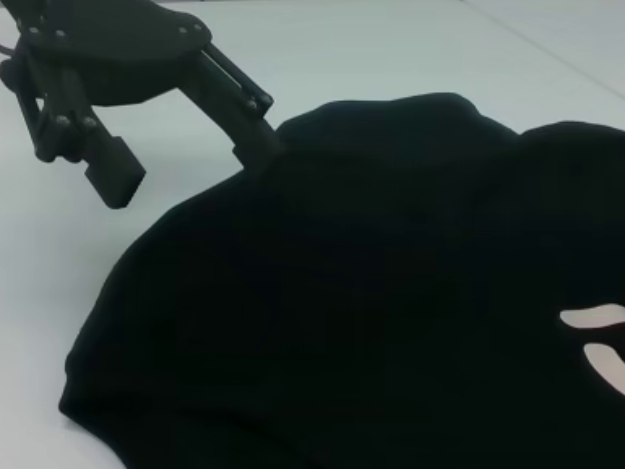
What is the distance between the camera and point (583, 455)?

0.355 metres.

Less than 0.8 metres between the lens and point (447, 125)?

Yep.

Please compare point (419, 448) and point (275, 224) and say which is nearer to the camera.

Point (419, 448).

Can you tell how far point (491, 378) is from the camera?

0.388 metres.

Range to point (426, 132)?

0.577 metres.

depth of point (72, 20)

0.373 metres.

